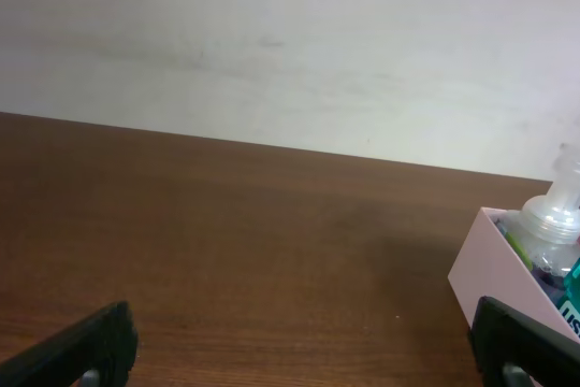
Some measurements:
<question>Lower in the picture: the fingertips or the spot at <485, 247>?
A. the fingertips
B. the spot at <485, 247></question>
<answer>A.</answer>
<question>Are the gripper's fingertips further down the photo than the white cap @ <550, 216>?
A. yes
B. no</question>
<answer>A.</answer>
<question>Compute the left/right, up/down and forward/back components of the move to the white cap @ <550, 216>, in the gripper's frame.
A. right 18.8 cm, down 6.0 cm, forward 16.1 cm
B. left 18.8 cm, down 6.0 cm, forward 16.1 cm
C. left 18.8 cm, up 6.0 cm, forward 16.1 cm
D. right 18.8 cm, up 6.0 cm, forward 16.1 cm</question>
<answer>A.</answer>
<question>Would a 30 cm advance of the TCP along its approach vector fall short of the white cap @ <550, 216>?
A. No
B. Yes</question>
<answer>A.</answer>
